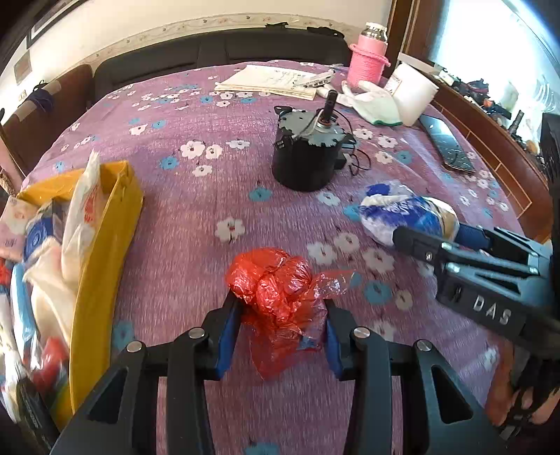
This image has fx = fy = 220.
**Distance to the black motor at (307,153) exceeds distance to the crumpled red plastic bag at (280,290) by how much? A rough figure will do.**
6 centimeters

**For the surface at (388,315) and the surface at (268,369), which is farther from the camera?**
The surface at (388,315)

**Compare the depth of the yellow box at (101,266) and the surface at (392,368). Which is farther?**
The yellow box at (101,266)

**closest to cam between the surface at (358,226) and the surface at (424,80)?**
The surface at (358,226)

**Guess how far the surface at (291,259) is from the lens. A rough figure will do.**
11 centimeters

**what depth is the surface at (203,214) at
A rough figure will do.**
16 centimeters

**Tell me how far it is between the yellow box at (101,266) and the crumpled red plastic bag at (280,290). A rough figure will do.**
11 centimeters

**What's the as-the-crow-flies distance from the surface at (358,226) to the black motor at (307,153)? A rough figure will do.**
7 centimeters

